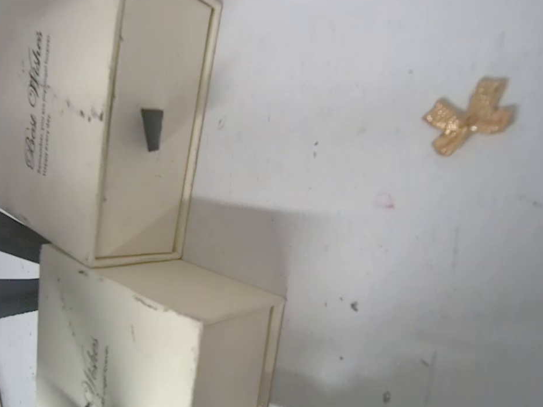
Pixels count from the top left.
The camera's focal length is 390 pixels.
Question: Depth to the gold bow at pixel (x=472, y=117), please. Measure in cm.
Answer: Roughly 9.2 cm.

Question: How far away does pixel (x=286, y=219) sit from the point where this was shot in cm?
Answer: Roughly 11.2 cm.

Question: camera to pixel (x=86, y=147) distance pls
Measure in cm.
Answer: Roughly 10.8 cm.

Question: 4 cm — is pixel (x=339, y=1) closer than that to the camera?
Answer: No.

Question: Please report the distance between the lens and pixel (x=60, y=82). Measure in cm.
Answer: Roughly 11.5 cm.

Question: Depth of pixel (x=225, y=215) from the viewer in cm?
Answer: Roughly 12.2 cm.

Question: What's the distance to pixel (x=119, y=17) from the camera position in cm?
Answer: Roughly 10.3 cm.

